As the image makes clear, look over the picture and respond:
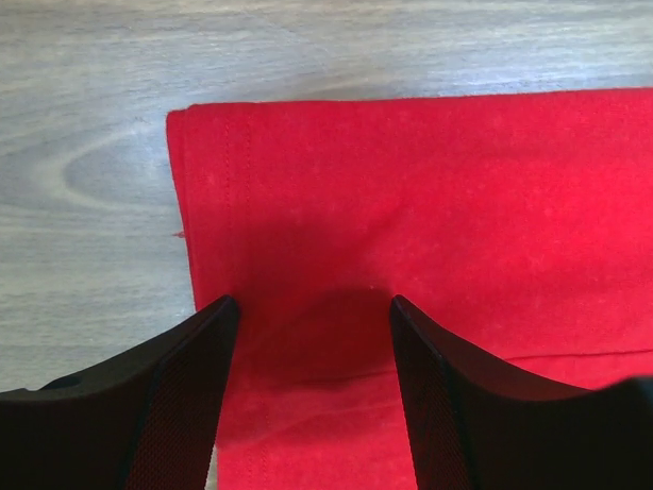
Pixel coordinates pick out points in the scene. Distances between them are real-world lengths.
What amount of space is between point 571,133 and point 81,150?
0.163 metres

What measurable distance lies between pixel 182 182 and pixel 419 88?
84 mm

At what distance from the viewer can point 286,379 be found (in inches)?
6.10

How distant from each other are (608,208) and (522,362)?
0.065 m

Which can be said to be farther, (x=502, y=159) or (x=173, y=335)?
(x=502, y=159)

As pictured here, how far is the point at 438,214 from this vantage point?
143 millimetres

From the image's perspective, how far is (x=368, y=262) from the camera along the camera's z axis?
0.481 feet

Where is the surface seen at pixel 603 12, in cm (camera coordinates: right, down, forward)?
(9.0, -7.5, 13.4)

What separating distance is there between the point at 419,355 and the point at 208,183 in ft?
0.279

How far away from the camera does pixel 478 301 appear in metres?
0.151

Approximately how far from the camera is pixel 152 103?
136 mm

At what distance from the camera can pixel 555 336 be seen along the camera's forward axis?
15.7cm

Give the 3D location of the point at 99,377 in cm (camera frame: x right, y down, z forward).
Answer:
(-4.2, 2.5, 7.6)

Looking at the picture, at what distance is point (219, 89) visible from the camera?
0.136 metres

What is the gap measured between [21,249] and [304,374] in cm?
11.1

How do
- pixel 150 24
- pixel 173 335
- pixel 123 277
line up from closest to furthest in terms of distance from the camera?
1. pixel 173 335
2. pixel 150 24
3. pixel 123 277

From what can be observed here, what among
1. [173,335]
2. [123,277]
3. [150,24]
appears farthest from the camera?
[123,277]

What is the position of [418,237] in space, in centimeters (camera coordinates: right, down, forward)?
(3.2, -0.3, 14.5)

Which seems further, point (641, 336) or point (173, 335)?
point (641, 336)

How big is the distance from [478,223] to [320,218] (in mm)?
55

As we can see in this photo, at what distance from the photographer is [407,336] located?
115 mm

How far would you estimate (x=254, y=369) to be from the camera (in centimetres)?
15.4

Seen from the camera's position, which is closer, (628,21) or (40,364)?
(628,21)
